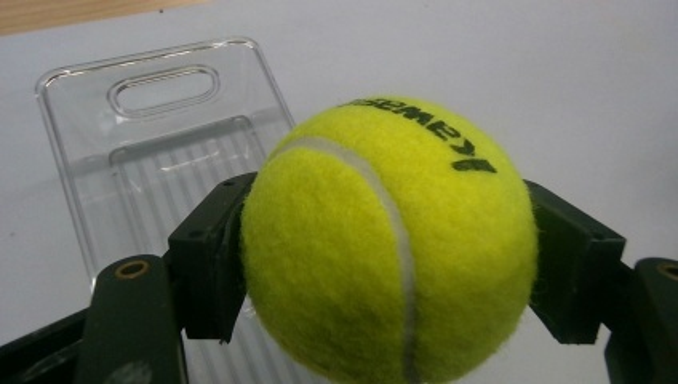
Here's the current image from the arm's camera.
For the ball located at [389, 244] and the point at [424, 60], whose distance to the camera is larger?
point at [424, 60]
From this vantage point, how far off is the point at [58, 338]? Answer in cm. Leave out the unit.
6.0
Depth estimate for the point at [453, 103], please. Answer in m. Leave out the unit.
0.299
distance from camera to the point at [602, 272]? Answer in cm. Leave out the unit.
7.0
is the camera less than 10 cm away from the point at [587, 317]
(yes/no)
Yes.
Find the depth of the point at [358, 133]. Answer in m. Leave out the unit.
0.052
